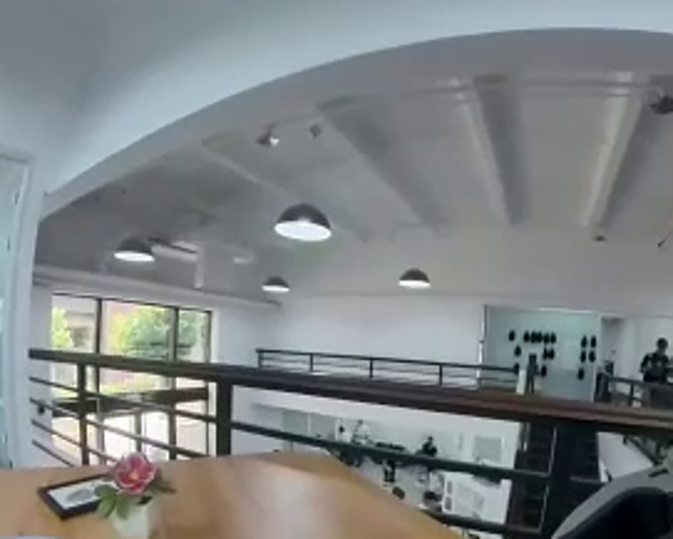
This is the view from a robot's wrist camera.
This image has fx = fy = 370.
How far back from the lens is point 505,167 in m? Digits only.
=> 4.77
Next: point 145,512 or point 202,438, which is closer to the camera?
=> point 145,512
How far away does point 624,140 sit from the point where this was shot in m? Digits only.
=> 3.27
